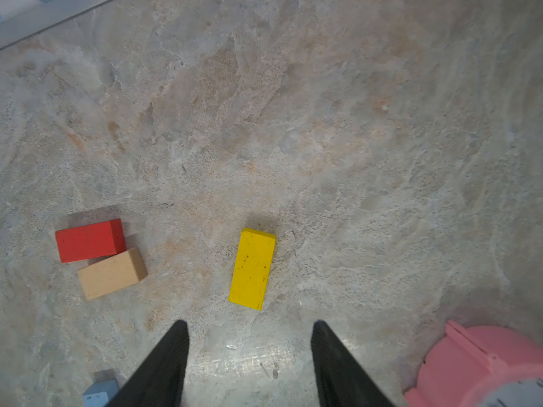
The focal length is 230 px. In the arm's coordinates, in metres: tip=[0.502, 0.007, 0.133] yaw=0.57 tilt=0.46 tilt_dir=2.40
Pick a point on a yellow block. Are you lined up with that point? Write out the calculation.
Yellow block: pixel (256, 249)
Where the gripper would land: (268, 265)
Offset right in the image ≈ -0.010 m
Offset up in the image ≈ 0.012 m
Image right, in the arm's axes = (cos(yaw), sin(yaw)) = (cos(0.57), sin(0.57)) = (0.842, 0.540)
Image up, in the arm's axes = (-sin(yaw), cos(yaw)) = (-0.540, 0.842)
Move = offset right × image right + offset up × image up = -0.010 × (0.842, 0.540) + 0.012 × (-0.540, 0.842) = (-0.015, 0.005) m
New position = tip + move = (0.502, 0.007) + (-0.015, 0.005) = (0.487, 0.012) m
Distance to move = √((-0.015)² + 0.005²) = 0.016 m
Lined up (within 0.02 m)? 0.016 < 0.02, so yes
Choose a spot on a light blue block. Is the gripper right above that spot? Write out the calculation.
Light blue block: pixel (104, 387)
Where the gripper would land: (268, 265)
Offset right in the image ≈ -0.164 m
Offset up in the image ≈ -0.126 m
Image right, in the arm's axes = (cos(yaw), sin(yaw)) = (cos(0.57), sin(0.57)) = (0.842, 0.540)
Image up, in the arm's axes = (-sin(yaw), cos(yaw)) = (-0.540, 0.842)
Move = offset right × image right + offset up × image up = -0.164 × (0.842, 0.540) + (-0.126) × (-0.540, 0.842) = (-0.070, -0.195) m
New position = tip + move = (0.502, 0.007) + (-0.070, -0.195) = (0.432, -0.188) m
Distance to move = √((-0.070)² + (-0.195)²) = 0.207 m
Lined up (within 0.02 m)? 0.207 ≥ 0.02, so no
